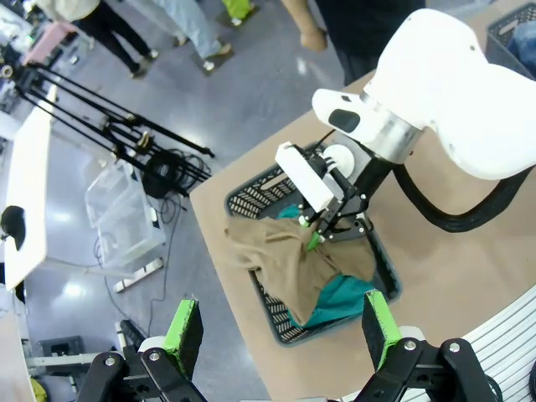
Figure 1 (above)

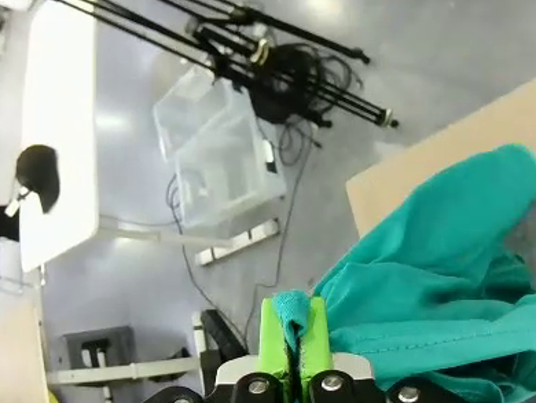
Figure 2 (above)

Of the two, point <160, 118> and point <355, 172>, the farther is point <160, 118>.
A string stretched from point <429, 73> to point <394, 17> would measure 0.289 m.
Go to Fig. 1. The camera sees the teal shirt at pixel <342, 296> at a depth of 0.493 m.
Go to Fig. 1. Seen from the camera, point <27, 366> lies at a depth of 1.012 m.
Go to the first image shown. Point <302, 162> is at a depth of 0.307 m.
